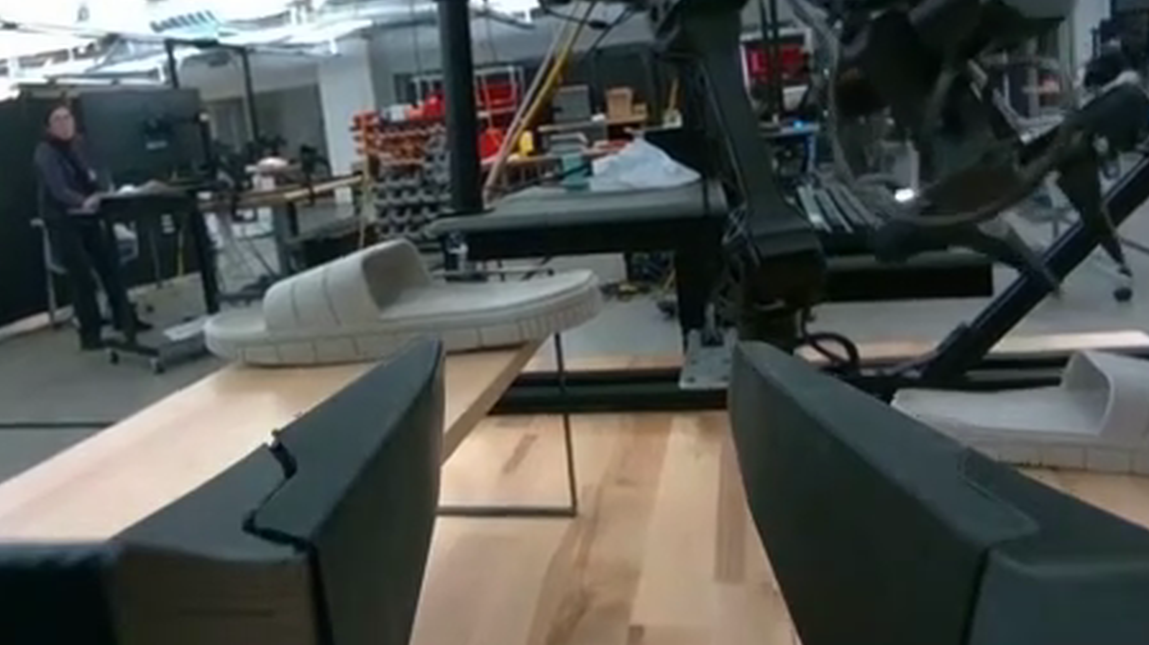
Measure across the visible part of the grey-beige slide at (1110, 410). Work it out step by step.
Actual size ≈ 9.2 cm
Endpoints: (1106, 469), (1115, 357)
Apparent size = sqrt((1115 - 1106)^2 + (469 - 357)^2) = 112 px
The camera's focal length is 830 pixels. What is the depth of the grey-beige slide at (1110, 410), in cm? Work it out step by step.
Distance = focal length * actual size / apparent size = 830 * 9.2 / 112 = 68.2 cm
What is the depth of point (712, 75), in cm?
74.5
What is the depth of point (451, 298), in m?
0.626
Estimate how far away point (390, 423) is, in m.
0.079
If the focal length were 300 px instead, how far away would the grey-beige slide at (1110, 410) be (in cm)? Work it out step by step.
Distance = focal length * actual size / apparent size = 300 * 9.2 / 112 = 24.6 cm
